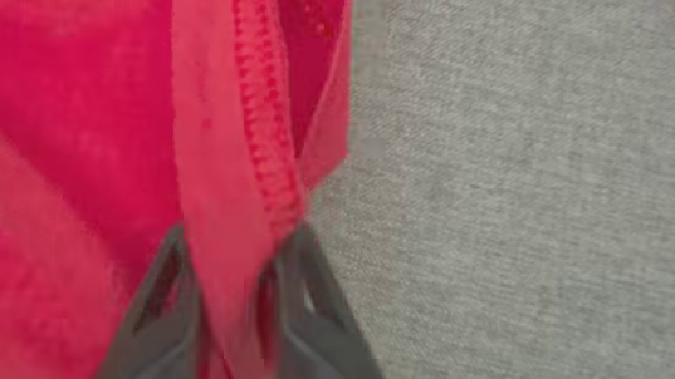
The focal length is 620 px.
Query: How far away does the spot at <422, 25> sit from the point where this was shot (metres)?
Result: about 0.143m
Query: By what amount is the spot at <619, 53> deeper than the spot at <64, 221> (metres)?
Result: about 0.022m
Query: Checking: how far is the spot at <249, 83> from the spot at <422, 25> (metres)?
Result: about 0.053m
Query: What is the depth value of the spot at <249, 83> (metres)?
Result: about 0.106m
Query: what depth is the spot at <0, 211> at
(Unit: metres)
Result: about 0.123m
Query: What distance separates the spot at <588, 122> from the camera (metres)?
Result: about 0.143m
